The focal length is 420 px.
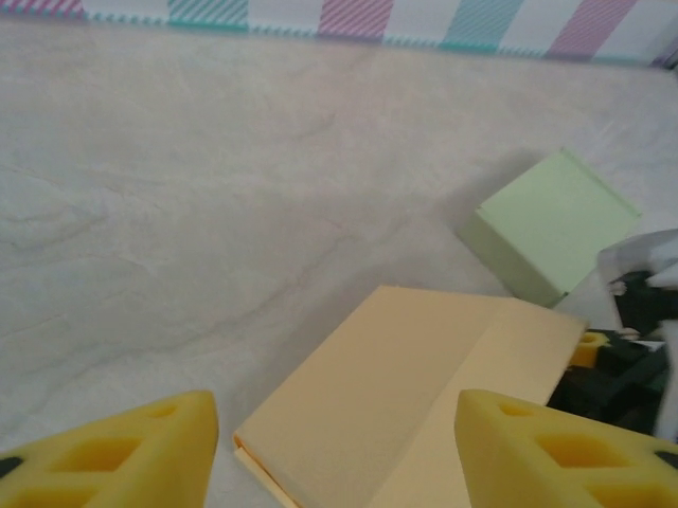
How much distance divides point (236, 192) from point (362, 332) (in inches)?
7.05

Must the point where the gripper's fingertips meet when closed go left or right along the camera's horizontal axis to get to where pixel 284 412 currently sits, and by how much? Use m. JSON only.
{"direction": "left", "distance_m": 0.028}

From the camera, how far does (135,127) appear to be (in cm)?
37.7

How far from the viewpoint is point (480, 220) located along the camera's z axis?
0.361 meters

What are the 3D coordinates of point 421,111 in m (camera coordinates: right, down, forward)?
(0.100, -0.163, 0.470)

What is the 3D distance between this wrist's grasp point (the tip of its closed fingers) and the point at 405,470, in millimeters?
102

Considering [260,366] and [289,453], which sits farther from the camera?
[260,366]

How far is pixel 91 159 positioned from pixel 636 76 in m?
0.729

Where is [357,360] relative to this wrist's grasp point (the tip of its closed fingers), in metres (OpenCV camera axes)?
(0.013, 0.026, 0.150)

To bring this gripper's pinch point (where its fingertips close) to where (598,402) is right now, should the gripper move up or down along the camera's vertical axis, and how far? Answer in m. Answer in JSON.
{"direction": "down", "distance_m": 0.028}

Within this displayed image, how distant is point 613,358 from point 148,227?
0.325m

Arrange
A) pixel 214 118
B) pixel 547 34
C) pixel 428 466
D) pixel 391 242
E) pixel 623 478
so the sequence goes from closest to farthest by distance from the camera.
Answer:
pixel 623 478
pixel 428 466
pixel 391 242
pixel 214 118
pixel 547 34

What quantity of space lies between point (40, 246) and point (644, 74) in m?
0.798

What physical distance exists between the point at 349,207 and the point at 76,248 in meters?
0.224

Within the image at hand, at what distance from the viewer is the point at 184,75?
421 mm

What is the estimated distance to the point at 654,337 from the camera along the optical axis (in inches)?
6.37

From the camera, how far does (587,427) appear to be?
0.071m

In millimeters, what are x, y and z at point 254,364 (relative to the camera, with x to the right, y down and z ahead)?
(-56, 79, 299)

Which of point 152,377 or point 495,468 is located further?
point 152,377

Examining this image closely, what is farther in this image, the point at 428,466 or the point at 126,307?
the point at 126,307

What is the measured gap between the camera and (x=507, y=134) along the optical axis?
0.483m

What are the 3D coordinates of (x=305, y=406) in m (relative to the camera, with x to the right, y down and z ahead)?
(-0.015, 0.083, 0.226)

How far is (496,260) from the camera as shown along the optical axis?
0.372 meters

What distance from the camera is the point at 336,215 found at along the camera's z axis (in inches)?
14.85

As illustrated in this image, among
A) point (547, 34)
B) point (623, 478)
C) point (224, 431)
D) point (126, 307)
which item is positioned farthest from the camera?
point (547, 34)

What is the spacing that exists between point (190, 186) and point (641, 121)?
1.934 feet

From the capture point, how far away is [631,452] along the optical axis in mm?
63
